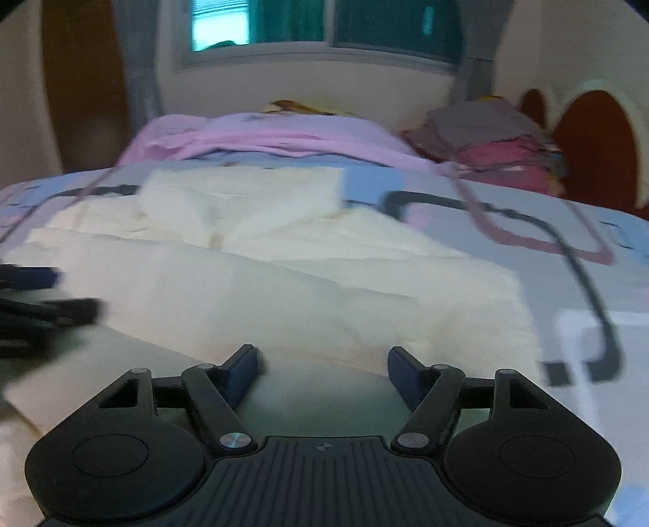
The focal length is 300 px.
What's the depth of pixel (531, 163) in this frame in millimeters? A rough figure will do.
936 millimeters
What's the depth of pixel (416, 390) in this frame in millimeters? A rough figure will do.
99 millimeters
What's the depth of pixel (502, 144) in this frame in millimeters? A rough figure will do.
964 millimeters
